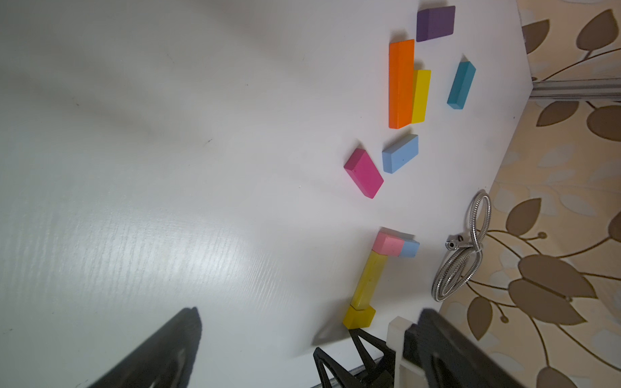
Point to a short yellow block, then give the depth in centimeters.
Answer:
(358,316), 35.8 centimeters

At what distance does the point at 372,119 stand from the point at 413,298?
414 millimetres

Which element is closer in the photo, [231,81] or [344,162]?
[231,81]

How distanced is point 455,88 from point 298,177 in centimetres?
30.2

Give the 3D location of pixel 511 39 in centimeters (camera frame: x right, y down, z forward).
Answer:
(38.9, -28.0, 43.4)

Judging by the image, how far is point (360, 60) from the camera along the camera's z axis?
0.236 meters

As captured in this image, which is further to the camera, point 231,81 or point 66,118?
point 231,81

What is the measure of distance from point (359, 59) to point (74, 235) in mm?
271

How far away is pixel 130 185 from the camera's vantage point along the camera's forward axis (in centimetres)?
15.2

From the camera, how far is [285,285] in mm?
263

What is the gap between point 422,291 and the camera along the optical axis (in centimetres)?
52.9

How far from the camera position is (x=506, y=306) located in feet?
1.990

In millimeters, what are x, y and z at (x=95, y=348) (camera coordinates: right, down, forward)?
(-160, 107, 166)

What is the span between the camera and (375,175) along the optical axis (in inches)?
11.10

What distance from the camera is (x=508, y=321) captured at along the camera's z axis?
0.598 metres

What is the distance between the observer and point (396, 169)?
306 millimetres

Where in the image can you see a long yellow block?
(368,280)

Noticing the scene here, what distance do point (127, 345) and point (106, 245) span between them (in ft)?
0.277

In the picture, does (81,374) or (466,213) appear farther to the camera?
(466,213)
